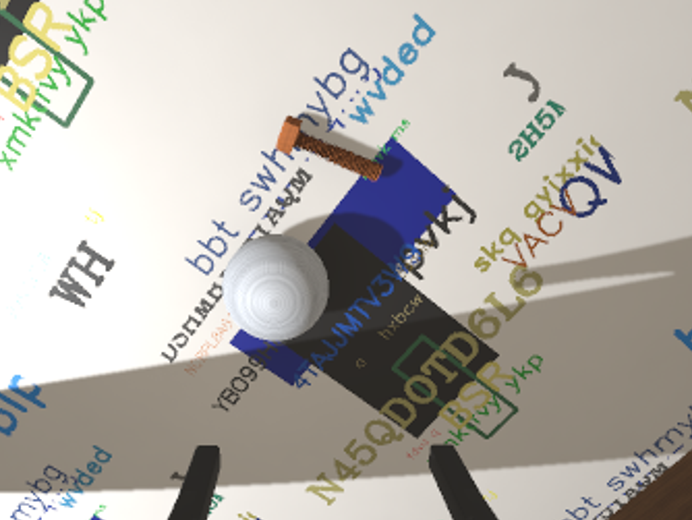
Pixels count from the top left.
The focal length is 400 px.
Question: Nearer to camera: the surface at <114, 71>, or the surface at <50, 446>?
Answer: surface at <114, 71>

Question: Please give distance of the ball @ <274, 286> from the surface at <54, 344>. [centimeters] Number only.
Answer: 19.0

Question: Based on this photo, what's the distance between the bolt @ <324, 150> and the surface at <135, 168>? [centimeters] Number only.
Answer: 12.4

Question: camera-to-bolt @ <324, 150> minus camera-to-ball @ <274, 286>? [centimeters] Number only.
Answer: 4.1

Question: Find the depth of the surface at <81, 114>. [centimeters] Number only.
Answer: 24.7

